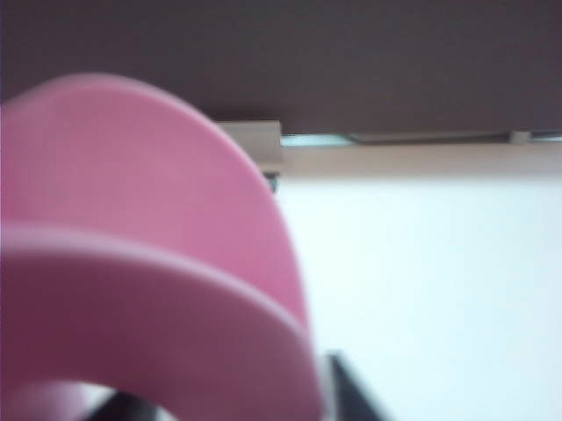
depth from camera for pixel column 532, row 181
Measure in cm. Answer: Approximately 47.9 cm.
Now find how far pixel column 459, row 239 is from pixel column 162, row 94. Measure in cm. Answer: Approximately 43.5 cm.
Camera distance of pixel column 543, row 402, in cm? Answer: Approximately 24.1 cm.
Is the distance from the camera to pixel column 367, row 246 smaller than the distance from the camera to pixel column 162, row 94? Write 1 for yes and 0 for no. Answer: 1
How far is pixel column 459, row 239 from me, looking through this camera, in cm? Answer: Approximately 38.8 cm.
